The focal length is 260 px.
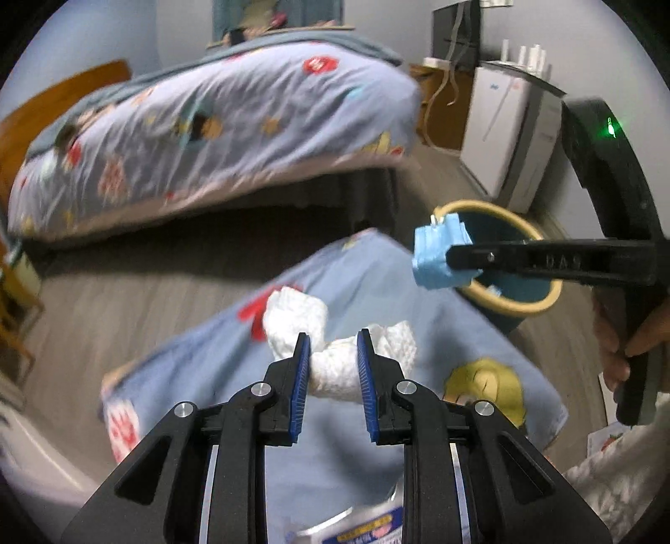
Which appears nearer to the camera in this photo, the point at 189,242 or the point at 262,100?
the point at 262,100

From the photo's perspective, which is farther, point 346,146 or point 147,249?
point 147,249

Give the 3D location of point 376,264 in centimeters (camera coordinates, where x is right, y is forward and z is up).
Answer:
(6.1, 37.2, 1.8)

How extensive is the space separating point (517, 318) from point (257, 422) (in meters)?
0.385

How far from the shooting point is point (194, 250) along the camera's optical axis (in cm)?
74.5

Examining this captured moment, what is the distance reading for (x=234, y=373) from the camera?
266 mm

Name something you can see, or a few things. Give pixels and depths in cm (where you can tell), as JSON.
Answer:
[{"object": "trash bin", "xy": [540, 301]}, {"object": "crumpled white tissue", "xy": [335, 368]}, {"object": "blue cartoon bedsheet", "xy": [419, 314], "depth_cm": 32.0}, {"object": "white cabinet", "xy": [503, 134], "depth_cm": 70.8}, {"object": "mask", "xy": [436, 251], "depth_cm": 19.4}]

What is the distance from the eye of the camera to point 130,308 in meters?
0.597

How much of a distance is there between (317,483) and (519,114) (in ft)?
3.562

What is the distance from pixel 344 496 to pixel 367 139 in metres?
0.500

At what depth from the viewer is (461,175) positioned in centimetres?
108.5

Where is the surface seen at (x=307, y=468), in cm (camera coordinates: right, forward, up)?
(-2.7, 20.5, -19.2)

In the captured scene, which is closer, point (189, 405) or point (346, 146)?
point (189, 405)

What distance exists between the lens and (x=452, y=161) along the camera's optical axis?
119.6 centimetres

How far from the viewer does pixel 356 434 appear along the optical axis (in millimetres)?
230

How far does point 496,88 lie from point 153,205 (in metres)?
1.246

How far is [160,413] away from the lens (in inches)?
8.56

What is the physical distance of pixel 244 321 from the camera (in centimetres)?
29.9
